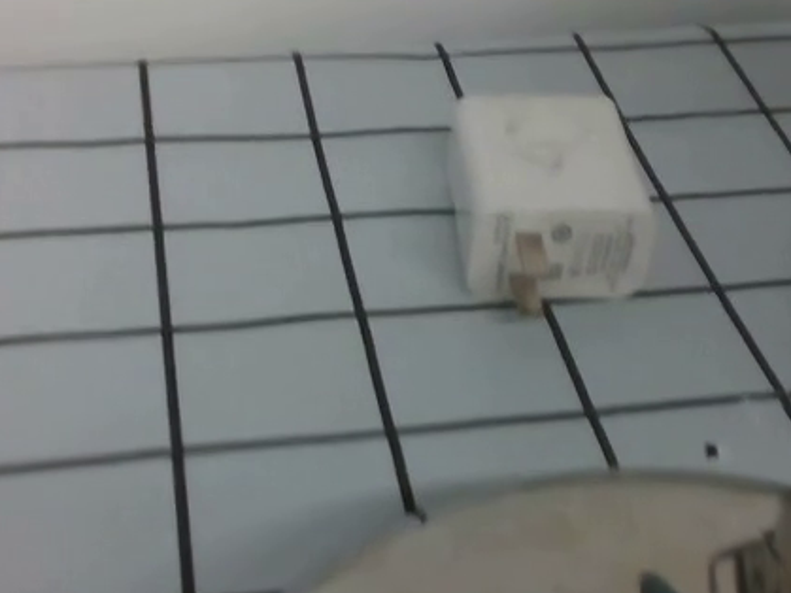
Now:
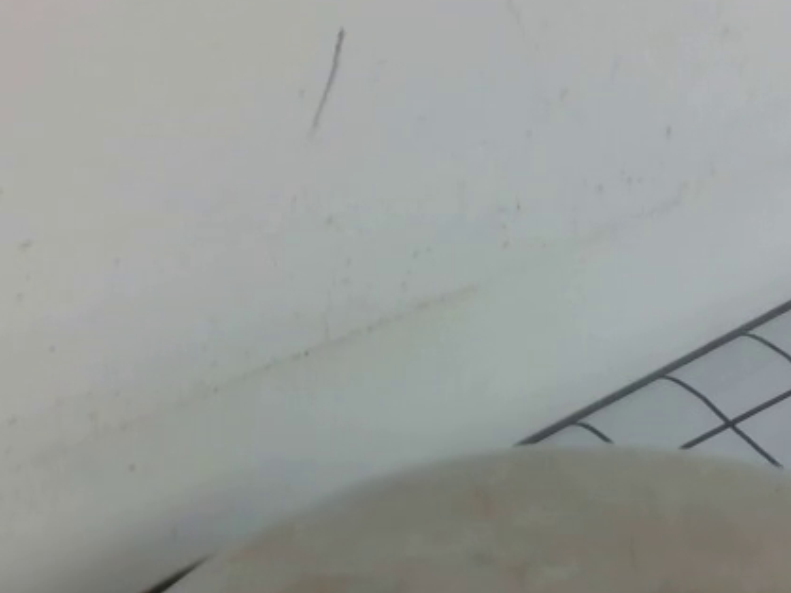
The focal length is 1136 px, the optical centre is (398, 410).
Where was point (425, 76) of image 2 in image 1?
out of view
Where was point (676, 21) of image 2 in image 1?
out of view
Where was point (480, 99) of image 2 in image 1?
out of view
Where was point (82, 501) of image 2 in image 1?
out of view
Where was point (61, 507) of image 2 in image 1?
out of view
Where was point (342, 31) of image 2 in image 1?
out of view
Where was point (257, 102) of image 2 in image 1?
out of view
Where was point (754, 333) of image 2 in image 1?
out of view
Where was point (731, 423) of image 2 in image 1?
out of view
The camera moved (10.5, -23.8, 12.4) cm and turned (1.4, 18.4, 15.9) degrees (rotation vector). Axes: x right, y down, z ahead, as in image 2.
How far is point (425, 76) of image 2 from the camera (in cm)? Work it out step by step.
Same point in image 1: out of view, so can't triangulate
Depth ≈ 33.8 cm
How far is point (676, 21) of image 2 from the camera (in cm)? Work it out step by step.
Same point in image 1: out of view, so can't triangulate
Depth ≈ 39.8 cm
